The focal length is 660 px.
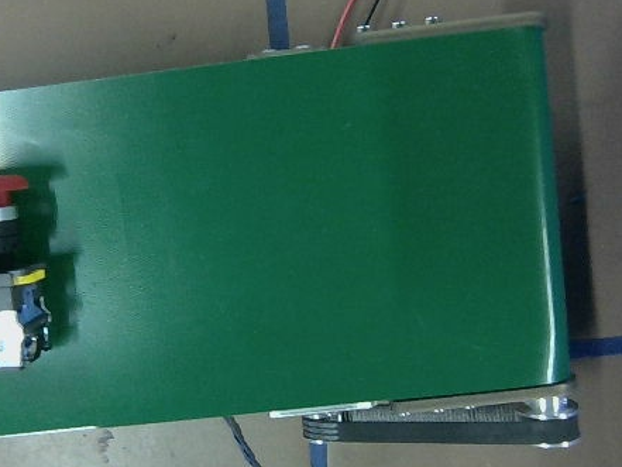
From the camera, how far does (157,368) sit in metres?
0.285

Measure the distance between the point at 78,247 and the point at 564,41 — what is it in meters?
0.262

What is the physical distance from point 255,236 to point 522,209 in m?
0.113

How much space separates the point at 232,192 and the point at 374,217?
62 millimetres

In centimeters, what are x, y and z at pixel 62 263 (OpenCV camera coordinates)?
(-10.9, 1.3, 28.3)

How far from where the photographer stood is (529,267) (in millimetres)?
283

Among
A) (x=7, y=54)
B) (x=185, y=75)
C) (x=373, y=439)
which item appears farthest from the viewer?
(x=7, y=54)

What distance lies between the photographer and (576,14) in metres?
0.347

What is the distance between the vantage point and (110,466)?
0.358 m

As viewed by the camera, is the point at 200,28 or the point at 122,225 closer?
the point at 122,225

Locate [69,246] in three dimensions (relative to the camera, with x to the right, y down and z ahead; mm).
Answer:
(-106, 5, 283)

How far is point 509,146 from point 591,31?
0.366ft

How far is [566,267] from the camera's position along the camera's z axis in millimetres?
353

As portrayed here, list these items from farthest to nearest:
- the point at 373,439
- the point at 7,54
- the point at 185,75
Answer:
1. the point at 7,54
2. the point at 373,439
3. the point at 185,75

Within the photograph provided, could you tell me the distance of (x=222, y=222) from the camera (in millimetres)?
283

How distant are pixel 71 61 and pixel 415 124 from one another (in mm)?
188

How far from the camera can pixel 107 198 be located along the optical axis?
282 mm

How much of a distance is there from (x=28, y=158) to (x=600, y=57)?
284 mm

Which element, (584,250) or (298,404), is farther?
(584,250)

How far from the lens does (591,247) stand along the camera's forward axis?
0.353 meters

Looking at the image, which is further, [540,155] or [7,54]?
[7,54]

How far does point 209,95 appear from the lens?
10.95 inches

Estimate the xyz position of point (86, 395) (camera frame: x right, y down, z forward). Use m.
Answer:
(-0.100, 0.072, 0.284)
